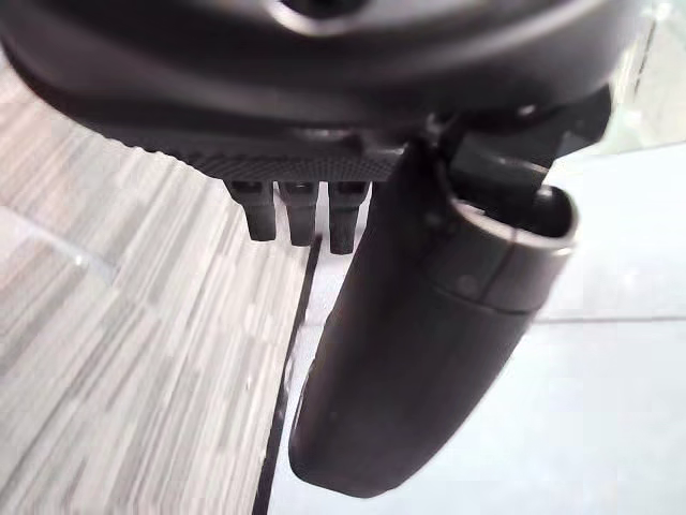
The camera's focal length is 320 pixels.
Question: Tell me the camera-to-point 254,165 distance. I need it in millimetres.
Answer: 84 mm

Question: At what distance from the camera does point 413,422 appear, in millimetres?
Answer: 79 mm

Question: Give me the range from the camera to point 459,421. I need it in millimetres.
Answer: 79 mm

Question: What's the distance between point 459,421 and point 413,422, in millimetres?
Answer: 11 mm

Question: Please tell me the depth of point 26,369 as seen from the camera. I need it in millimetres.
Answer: 573 mm

